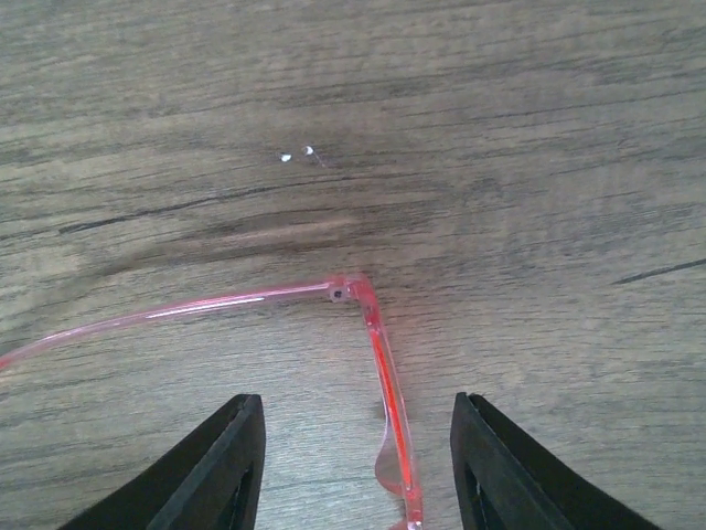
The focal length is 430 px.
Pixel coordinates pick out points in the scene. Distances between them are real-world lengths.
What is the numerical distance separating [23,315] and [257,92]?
0.11 m

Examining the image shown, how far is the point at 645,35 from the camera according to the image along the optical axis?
5.40 inches

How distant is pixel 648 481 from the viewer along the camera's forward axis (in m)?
0.15

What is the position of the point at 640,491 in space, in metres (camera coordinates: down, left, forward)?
(0.080, -0.102, 0.150)

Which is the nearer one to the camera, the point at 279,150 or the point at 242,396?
the point at 242,396

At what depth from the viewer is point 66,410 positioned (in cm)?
15.3

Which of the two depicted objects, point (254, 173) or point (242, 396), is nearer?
point (242, 396)

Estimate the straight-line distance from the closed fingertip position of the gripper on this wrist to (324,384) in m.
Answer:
0.06

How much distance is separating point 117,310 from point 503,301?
0.13 metres

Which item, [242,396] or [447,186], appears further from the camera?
[447,186]

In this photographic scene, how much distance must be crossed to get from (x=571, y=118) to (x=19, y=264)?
0.19 metres

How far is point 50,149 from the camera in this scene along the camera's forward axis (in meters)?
0.14

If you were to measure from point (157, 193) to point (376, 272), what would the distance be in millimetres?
79

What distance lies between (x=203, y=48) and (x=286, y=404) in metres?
0.12

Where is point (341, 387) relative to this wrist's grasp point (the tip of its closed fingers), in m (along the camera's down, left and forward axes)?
(0.008, 0.005, 0.055)

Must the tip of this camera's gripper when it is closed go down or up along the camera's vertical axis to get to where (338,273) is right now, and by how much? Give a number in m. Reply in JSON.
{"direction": "up", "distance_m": 0.032}

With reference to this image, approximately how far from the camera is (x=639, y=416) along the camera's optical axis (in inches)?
5.82

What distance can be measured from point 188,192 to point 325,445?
10.0 cm

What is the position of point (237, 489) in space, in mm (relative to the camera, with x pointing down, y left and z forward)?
(44, 22, 83)

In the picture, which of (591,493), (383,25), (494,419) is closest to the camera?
(591,493)

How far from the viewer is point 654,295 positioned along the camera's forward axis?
144 millimetres

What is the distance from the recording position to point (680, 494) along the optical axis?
15.0 centimetres

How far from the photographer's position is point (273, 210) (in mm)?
145

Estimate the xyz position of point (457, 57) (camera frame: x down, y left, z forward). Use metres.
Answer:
(-0.067, -0.035, 0.139)

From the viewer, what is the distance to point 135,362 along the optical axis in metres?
0.15

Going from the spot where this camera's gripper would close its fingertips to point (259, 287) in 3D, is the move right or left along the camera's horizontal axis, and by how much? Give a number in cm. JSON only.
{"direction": "left", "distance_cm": 3.3}

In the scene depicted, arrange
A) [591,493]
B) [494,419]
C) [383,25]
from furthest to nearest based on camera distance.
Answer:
[383,25]
[494,419]
[591,493]
